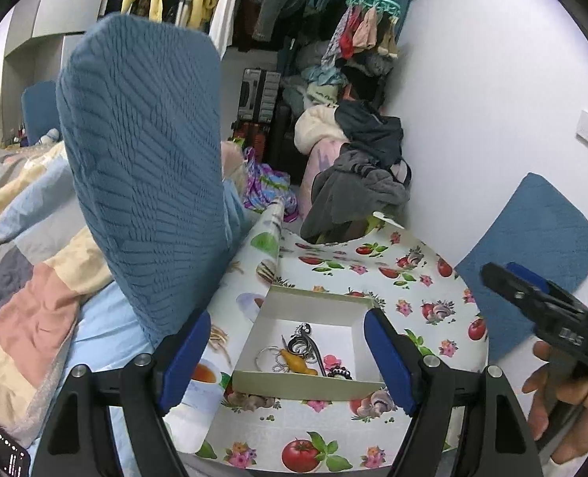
the white cardboard box seen at (310,302) / the table seen at (428,263) distance ... 51.6cm
the spot at pixel (114,300) / the spot at pixel (397,286) distance ... 67.4cm
the spot at pixel (490,310) / the spot at pixel (442,287) distance ... 18.7cm
the spot at pixel (373,130) / the spot at pixel (412,61) distance ... 67.8cm
